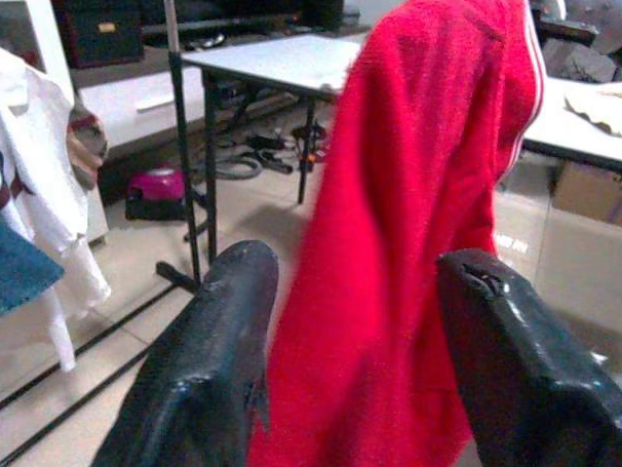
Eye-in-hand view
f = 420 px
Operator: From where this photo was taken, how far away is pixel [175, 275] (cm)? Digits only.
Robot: 129.6
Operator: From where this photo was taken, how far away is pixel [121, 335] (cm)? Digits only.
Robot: 112.6
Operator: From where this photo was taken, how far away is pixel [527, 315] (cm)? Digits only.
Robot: 6.7
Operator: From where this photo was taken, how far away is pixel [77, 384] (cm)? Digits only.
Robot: 100.4
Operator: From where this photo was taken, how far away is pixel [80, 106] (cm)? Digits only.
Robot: 72.4
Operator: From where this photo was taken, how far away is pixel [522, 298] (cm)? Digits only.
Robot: 7.1
